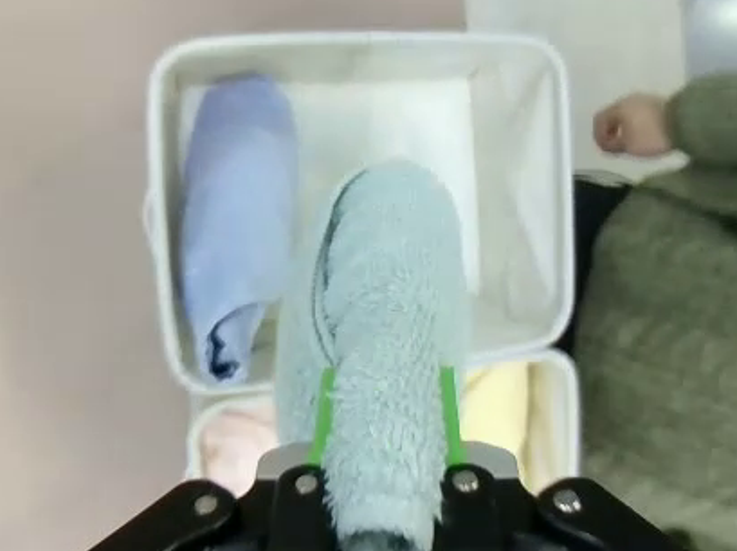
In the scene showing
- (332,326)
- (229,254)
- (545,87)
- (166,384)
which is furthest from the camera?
(166,384)

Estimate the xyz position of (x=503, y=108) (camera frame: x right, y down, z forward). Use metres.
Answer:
(0.107, -0.131, 0.497)

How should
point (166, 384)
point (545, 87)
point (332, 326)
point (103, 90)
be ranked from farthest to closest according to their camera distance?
1. point (166, 384)
2. point (103, 90)
3. point (545, 87)
4. point (332, 326)

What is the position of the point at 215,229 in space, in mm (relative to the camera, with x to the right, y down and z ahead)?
(-94, -28, 393)

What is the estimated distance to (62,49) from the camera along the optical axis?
46.7 cm

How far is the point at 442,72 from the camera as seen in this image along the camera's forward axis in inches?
19.88

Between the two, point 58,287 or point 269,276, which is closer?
point 269,276

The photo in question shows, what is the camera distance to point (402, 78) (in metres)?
0.51

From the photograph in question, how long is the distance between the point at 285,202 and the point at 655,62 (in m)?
1.50

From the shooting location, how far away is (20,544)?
0.52m

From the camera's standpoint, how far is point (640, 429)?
18.97 inches

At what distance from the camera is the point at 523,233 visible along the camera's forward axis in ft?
1.62

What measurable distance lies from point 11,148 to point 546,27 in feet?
4.39

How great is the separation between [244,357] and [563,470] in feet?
0.94

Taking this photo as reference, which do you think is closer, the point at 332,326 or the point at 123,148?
the point at 332,326

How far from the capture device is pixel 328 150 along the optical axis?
0.53 meters

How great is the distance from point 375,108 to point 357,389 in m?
0.44

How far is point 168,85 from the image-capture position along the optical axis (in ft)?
1.28

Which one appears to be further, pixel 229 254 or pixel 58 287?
pixel 58 287

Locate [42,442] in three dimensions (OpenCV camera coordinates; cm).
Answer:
(-28.2, 14.8, 50.8)

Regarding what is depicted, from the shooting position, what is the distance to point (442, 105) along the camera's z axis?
0.55 metres

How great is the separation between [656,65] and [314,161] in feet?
4.64

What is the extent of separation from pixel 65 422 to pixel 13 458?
0.06 metres
